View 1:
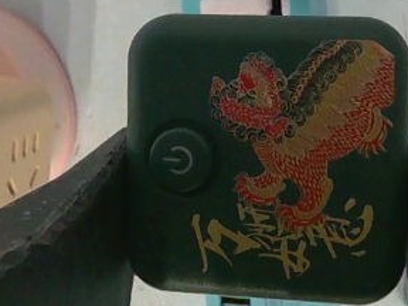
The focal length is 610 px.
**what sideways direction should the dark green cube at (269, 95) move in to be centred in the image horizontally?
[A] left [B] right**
A

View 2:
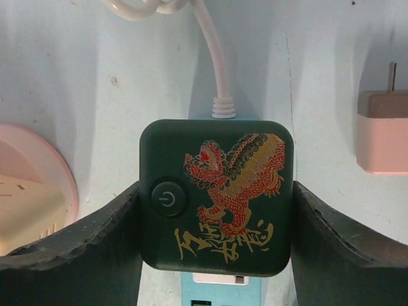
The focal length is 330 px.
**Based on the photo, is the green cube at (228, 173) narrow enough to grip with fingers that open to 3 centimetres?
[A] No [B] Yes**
A

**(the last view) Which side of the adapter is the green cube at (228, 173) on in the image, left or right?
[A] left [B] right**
A

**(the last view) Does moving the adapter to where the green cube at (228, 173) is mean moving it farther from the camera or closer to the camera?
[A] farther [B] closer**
B

